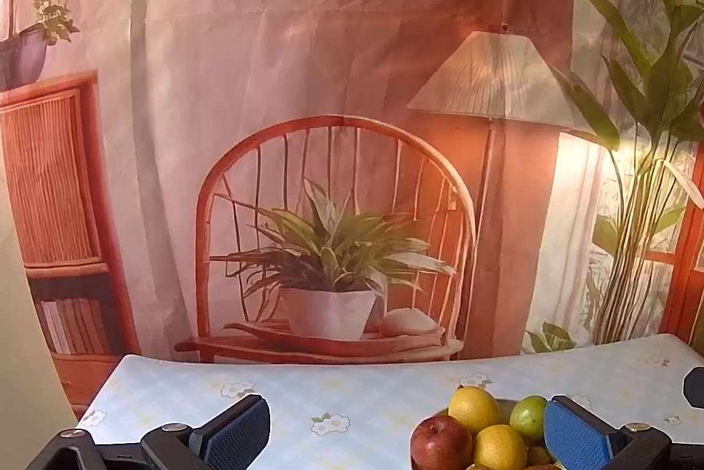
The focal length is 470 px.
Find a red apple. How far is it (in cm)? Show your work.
Position in the image: (439, 442)
Edge pixels: (410, 447), (472, 447)
Span in the image = 472 - 410 = 62 px
Actual span ~ 5.8 cm
Distance from the camera = focal length * actual span / span in the image = 470 * 5.8 / 62 = 44.0 cm
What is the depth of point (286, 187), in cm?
60.4
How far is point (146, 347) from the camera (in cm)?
67.2
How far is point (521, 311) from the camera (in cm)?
75.9
